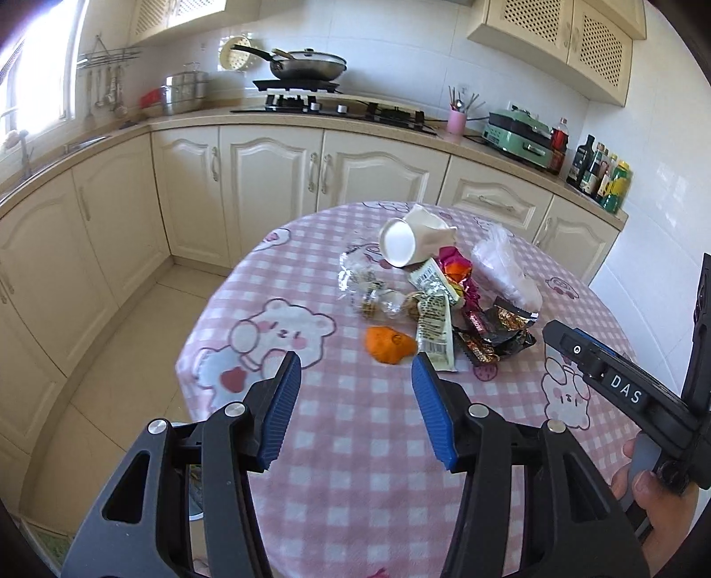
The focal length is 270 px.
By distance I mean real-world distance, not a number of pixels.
Euclidean the spot at pixel <387, 65>–the spot at pixel <184, 359> - 141.6 cm
viewer distance to the spot at pixel <387, 65> - 98.6 cm
the spot at pixel <289, 393> distance from viewpoint - 9.8 cm
proximity winner the spot at pixel <184, 359> vs the spot at pixel <330, 61> - the spot at pixel <184, 359>
the spot at pixel <187, 151> camera depth - 85.2 cm
the spot at pixel <240, 294> depth estimate - 24.1 cm
